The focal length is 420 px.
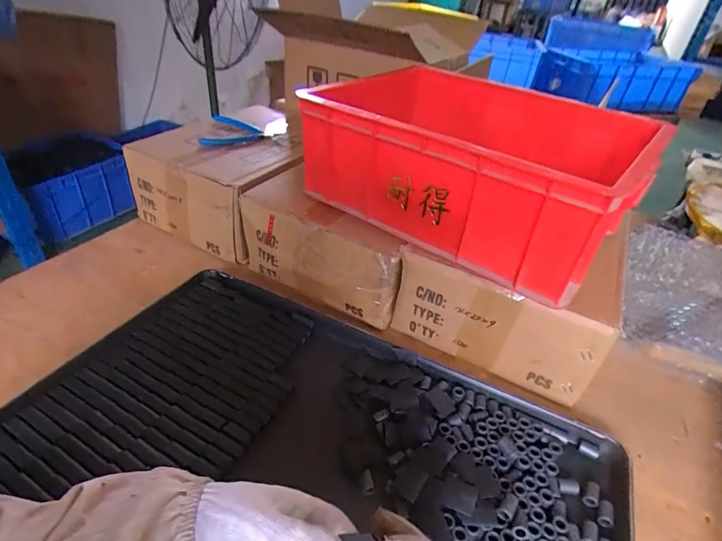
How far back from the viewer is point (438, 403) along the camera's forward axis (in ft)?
1.59

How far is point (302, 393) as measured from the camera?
1.642ft

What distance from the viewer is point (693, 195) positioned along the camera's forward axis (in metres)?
0.75

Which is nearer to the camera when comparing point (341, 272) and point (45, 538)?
point (45, 538)

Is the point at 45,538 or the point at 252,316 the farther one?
the point at 252,316

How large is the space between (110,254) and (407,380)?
20.07 inches

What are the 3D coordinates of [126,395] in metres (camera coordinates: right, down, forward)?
(-0.258, 0.137, 0.466)

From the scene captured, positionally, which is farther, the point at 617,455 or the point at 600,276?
the point at 600,276

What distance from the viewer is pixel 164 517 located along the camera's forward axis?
0.946ft

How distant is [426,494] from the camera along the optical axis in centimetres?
39.9

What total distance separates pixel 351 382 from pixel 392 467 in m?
0.12

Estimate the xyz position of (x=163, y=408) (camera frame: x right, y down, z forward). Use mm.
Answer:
(-214, 149, 458)

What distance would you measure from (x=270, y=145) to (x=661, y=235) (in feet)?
2.46

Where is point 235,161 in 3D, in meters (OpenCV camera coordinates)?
(-0.210, -0.182, 0.710)

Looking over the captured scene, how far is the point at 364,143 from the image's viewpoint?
1.713 feet

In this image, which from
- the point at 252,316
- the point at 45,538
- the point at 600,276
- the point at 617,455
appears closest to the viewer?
the point at 45,538

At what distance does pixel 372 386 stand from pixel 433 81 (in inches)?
19.10

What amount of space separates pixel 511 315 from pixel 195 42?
186.7cm

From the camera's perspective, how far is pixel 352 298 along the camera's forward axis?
0.58m

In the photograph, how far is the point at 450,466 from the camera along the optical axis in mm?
417

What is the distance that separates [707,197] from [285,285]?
740mm

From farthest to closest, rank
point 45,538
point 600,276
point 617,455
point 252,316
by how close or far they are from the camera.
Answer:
point 252,316 > point 600,276 > point 617,455 > point 45,538

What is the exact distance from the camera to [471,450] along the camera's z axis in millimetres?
442
